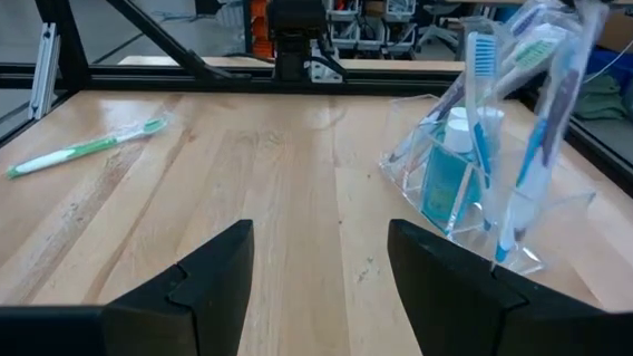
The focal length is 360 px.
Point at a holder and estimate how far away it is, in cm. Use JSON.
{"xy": [456, 195], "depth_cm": 30.7}
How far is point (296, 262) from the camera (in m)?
0.300
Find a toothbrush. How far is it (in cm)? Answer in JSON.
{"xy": [79, 151], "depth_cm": 43.4}
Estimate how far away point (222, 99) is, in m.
0.574
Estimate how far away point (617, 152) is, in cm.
39.9
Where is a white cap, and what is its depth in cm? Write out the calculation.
Pixel: (458, 140)
Edges: (458, 119), (458, 152)
Span in the image = 152 - 119 = 33 px
Physical span ~ 2.7 cm
Distance = focal length * physical span / span in the image = 360 * 2.7 / 33 = 29.5 cm
